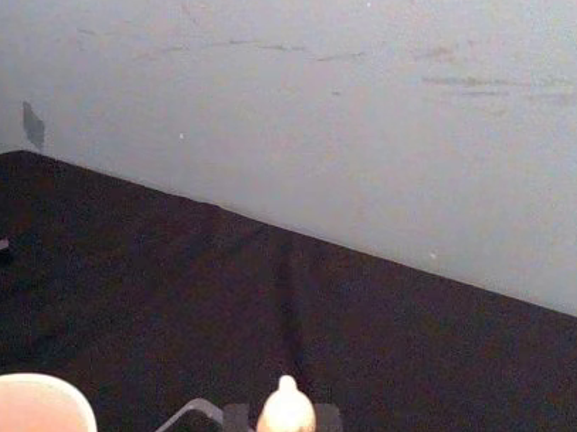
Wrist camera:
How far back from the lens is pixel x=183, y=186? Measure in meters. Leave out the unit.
0.636

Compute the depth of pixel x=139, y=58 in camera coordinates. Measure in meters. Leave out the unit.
0.580

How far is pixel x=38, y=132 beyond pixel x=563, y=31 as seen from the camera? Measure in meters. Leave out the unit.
0.468

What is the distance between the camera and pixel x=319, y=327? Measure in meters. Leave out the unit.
0.419

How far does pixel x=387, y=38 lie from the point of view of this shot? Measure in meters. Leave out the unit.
0.400

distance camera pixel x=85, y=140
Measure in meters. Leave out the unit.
0.730

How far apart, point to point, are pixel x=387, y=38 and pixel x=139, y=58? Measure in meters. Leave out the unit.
0.290

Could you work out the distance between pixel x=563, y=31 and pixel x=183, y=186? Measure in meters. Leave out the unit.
0.418

